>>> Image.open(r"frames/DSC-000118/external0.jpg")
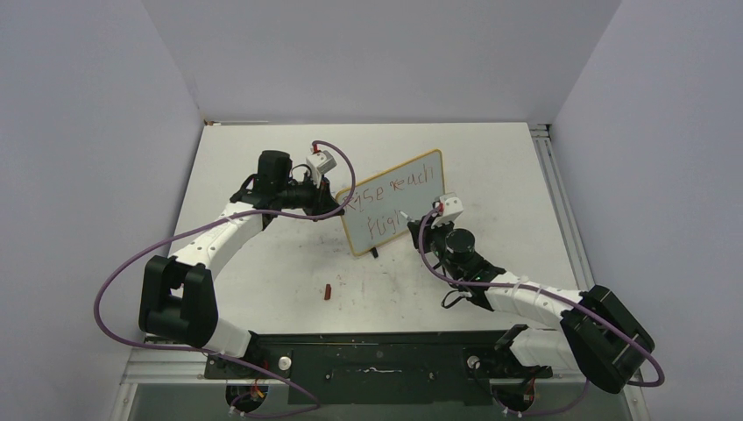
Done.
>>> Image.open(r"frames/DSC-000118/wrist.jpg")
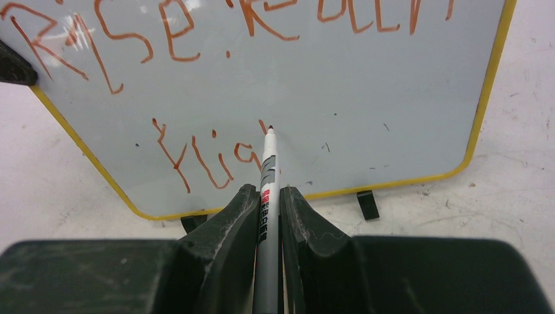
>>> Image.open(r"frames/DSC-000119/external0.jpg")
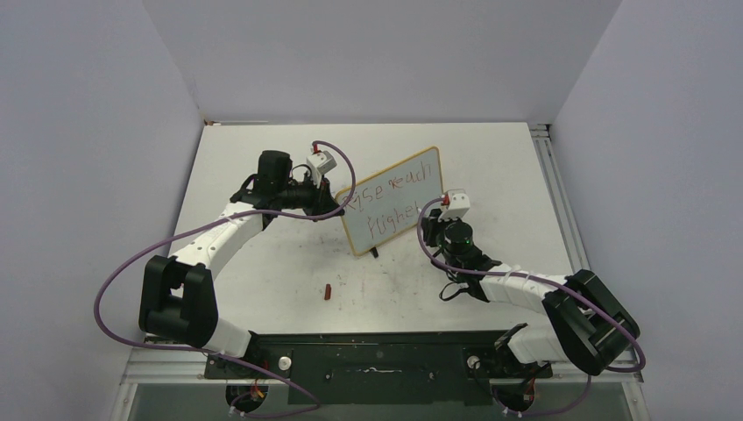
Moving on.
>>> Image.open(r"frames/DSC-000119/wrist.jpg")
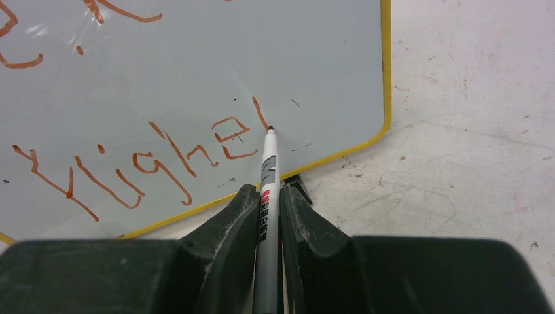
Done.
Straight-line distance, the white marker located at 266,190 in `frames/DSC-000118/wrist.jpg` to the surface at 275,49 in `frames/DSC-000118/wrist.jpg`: 8.9 cm.
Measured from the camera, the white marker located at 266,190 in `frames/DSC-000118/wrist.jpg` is 13.7 cm away.
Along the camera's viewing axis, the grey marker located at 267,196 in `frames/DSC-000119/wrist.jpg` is 13.1 cm out.
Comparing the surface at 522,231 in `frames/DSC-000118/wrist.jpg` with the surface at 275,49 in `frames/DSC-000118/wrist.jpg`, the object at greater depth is the surface at 522,231 in `frames/DSC-000118/wrist.jpg`.
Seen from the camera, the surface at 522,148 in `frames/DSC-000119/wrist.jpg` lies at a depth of 22.8 cm.
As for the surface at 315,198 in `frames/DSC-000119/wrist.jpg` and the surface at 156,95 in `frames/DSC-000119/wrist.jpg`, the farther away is the surface at 315,198 in `frames/DSC-000119/wrist.jpg`.
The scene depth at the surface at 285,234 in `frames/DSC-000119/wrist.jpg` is 9.9 cm.
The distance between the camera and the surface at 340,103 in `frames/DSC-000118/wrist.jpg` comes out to 19.5 cm.
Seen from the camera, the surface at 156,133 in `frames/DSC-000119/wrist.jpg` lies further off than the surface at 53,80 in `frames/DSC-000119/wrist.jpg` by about 3.2 cm.
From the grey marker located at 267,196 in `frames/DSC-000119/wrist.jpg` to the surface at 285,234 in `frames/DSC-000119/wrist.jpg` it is 3.4 cm.
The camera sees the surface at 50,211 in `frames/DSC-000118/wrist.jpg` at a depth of 33.0 cm.
